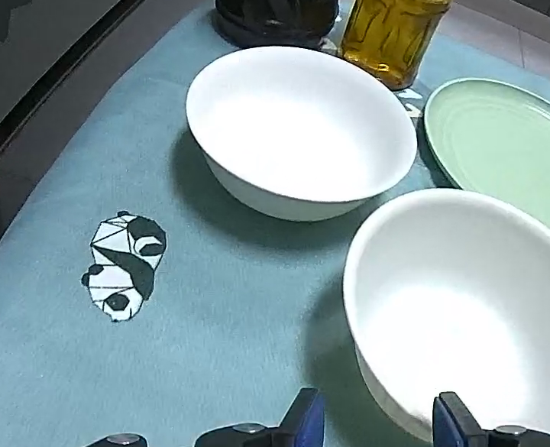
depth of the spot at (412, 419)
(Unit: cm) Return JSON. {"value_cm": 16.9}
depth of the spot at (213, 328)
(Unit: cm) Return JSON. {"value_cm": 22.8}
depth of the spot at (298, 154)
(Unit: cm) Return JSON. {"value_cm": 28.4}
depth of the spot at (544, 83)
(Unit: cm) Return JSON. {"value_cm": 40.2}
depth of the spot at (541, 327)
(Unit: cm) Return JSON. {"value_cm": 22.8}
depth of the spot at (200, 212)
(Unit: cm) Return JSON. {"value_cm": 26.5}
